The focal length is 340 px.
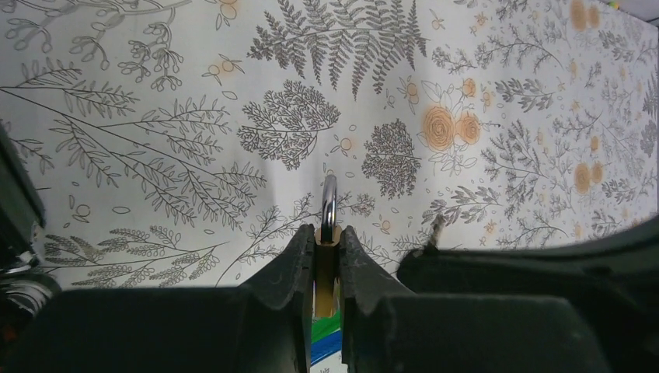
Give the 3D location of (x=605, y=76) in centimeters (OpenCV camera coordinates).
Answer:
(37.4, -15.4, 44.9)

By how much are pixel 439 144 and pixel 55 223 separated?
0.27 metres

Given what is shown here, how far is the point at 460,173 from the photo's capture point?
30.9cm

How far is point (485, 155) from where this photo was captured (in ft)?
1.07

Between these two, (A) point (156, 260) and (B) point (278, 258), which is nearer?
(B) point (278, 258)

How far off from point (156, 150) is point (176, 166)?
0.01 m

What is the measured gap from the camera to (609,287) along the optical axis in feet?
0.39

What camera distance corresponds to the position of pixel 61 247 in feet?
0.54

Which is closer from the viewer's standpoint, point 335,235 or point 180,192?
point 335,235

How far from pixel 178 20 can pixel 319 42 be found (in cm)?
9.2

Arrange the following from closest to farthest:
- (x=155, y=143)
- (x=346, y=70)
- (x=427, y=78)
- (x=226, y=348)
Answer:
(x=226, y=348) → (x=155, y=143) → (x=346, y=70) → (x=427, y=78)

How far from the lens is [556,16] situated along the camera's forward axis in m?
0.39

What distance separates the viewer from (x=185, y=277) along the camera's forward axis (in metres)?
0.19

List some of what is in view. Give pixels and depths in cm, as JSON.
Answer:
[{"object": "brass padlock", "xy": [326, 268], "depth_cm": 12.5}]

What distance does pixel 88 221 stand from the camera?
6.72 inches

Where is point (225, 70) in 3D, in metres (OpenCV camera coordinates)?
(-0.065, -0.073, 0.204)

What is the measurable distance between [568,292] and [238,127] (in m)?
0.19

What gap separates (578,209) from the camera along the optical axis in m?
0.42
